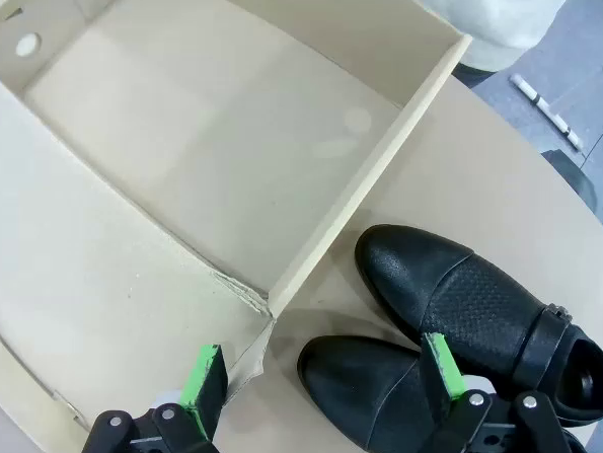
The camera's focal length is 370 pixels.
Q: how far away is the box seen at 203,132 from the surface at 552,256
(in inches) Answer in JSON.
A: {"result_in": 13.9}
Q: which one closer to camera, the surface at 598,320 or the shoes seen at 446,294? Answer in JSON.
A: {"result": "shoes seen at 446,294"}
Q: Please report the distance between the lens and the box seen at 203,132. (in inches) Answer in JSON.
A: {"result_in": 11.5}
